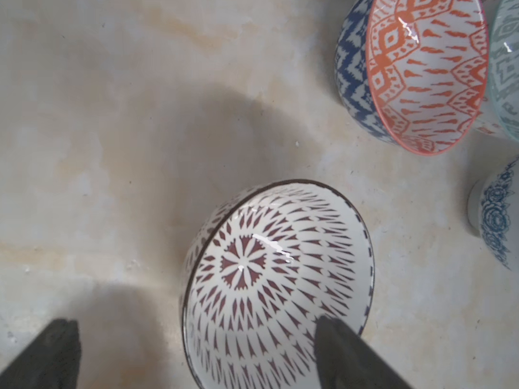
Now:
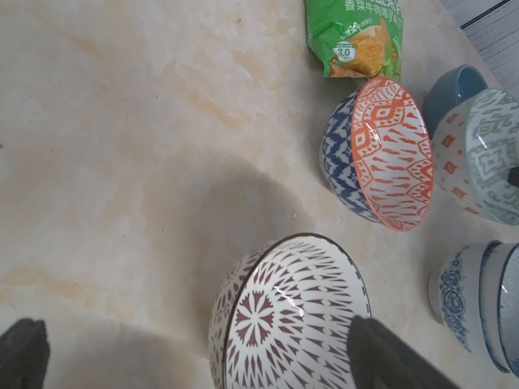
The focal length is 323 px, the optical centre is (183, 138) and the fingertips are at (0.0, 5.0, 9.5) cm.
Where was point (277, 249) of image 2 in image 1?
[258, 197]
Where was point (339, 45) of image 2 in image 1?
out of view
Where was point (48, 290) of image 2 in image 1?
[8, 259]
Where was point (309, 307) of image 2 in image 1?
[306, 247]
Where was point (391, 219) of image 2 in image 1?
[420, 140]
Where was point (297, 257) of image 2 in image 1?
[287, 199]
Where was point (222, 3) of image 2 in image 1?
out of view
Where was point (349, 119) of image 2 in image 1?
[365, 20]
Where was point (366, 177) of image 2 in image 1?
[396, 86]
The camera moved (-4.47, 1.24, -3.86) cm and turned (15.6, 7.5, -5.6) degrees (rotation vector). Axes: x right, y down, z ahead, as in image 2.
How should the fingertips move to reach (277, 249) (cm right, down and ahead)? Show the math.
Same point in image 1: (258, 197)
Lens distortion: small
Without the rotation = (258, 197) rotated by (-15.6, -7.5, 5.6) degrees = (208, 299)
Parallax in x = 208 - 277 = -69 px
Pixels from centre = 208 - 183 = 25 px
Depth = (focal length * move right - pixels from centre * move ahead) / parallax = (323 * (-4.47) - 25 * (-3.86)) / (-69) = (-1443.81 - (-96.5)) / (-69) = -1347.31 / (-69) = 19.5 cm
Right of the camera: about 5.7 cm
Down from the camera: about 6.2 cm
Offset = (right, down, depth) - fingertips = (5.7, 6.2, 19.5) - (0.0, 5.0, 9.5) = (5.7, 1.2, 10.0) cm
If I closed now, would that point be between the fingertips? no
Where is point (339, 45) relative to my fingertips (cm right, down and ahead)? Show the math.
Same point in image 1: out of view, so can't triangulate
Depth by eye: about 27.9 cm
Right of the camera: about 13.5 cm
Down from the camera: about -7.5 cm
Offset = (right, down, depth) - fingertips = (13.5, -7.5, 27.9) - (0.0, 5.0, 9.5) = (13.5, -12.5, 18.4) cm
If I closed now, would that point be between the fingertips? no
